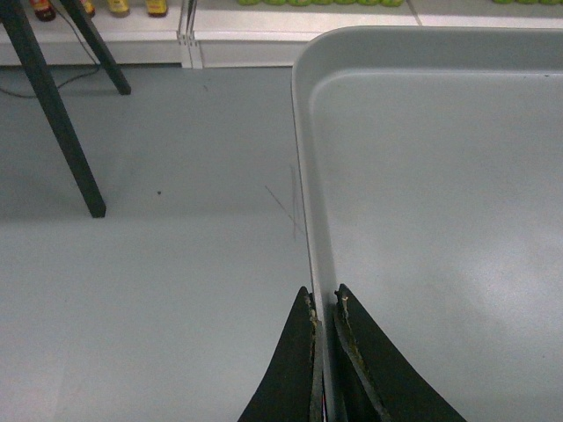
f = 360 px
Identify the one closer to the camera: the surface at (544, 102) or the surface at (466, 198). the surface at (466, 198)
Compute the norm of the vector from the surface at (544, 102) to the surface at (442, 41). 5.4cm
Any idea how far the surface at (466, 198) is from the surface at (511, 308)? 4.0cm
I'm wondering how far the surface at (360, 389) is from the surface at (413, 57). 13.5cm
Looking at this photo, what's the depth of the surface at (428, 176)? 12.9cm
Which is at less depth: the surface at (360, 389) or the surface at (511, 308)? the surface at (360, 389)
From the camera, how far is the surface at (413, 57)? 15.1cm
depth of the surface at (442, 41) 14.8cm
